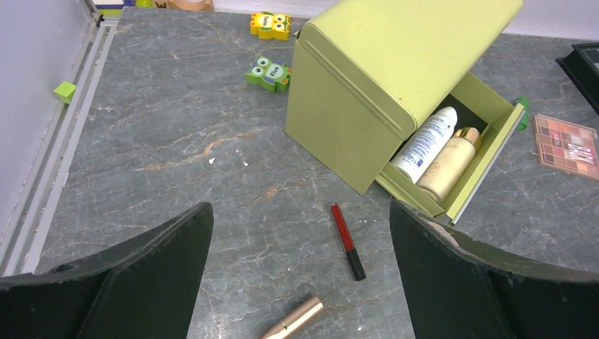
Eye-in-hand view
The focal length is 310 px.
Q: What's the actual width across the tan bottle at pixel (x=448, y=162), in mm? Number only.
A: 39
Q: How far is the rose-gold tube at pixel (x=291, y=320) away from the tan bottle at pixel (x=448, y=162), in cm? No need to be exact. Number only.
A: 28
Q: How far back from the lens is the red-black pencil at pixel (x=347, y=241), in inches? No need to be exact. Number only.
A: 15
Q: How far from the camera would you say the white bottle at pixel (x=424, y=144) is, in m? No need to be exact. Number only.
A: 0.41
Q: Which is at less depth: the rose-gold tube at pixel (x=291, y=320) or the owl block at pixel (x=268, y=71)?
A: rose-gold tube
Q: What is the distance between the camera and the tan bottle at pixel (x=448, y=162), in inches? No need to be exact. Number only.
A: 16
